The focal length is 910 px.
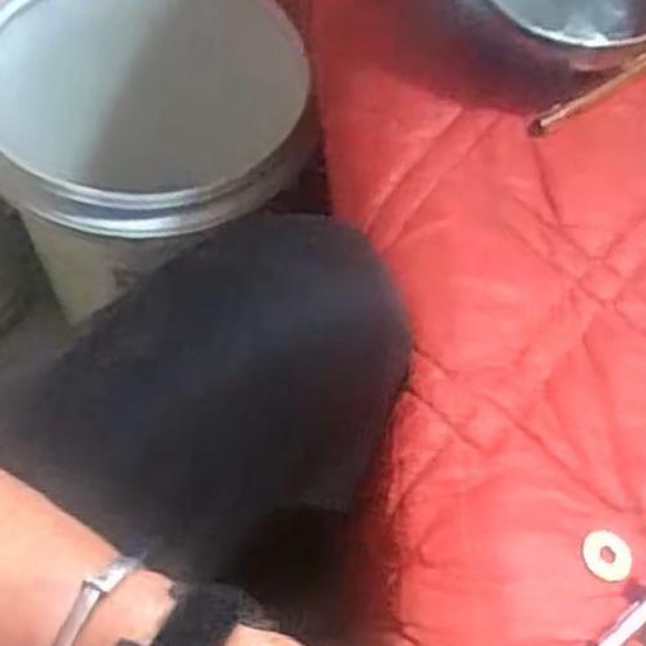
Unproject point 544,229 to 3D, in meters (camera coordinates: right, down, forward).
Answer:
(0.110, -0.045, 0.457)

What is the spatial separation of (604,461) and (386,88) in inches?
9.39

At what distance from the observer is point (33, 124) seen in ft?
2.799

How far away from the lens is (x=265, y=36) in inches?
33.27

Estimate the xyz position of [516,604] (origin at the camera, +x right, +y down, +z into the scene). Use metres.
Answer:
(0.077, 0.112, 0.347)

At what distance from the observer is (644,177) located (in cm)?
47.9

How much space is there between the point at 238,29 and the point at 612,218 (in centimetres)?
47.6

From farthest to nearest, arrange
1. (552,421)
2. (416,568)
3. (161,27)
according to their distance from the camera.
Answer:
(161,27), (552,421), (416,568)

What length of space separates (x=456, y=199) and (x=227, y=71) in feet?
1.469

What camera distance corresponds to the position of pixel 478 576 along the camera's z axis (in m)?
0.354

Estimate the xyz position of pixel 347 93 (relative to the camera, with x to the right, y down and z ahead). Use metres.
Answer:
(0.015, -0.123, 0.527)

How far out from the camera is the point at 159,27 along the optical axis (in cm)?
84.3

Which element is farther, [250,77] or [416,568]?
[250,77]

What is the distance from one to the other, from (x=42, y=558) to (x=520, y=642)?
182 mm

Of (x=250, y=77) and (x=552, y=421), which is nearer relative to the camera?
(x=552, y=421)

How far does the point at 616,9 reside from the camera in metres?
0.535

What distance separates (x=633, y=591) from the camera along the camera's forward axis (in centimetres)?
35.5

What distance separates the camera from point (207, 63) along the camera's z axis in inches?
33.70

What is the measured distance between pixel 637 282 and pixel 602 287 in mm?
20

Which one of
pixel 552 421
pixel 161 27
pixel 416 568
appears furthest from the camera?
pixel 161 27

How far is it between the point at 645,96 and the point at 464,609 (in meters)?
0.310

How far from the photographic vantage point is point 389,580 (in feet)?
1.213
